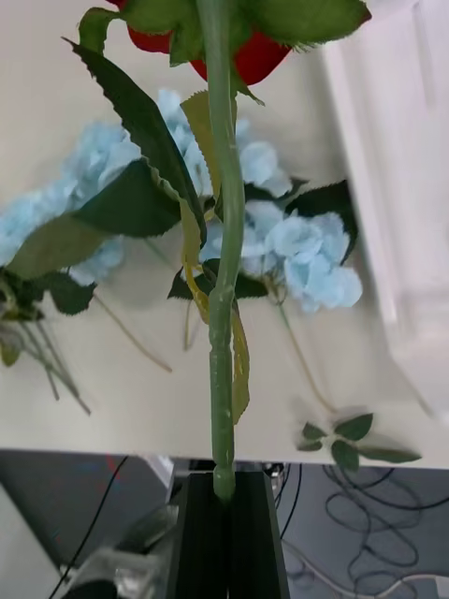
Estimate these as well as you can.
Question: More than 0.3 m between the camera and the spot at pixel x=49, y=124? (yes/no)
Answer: Yes.

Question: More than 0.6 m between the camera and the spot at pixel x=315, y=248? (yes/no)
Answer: No.

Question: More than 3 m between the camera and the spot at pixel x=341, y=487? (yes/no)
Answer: No.

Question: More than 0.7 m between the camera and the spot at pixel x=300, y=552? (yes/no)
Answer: Yes.

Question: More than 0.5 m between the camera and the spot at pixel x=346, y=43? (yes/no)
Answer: No.

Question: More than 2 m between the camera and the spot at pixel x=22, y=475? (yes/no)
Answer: Yes.

